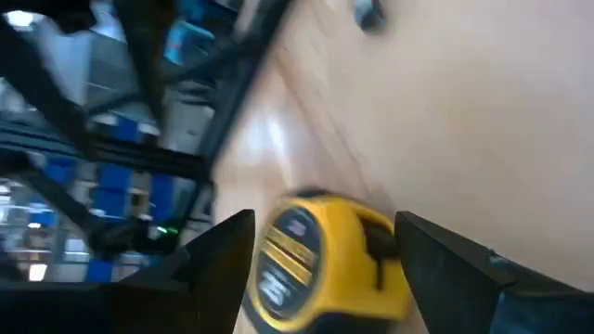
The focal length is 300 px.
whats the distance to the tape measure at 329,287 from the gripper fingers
1.1 inches.
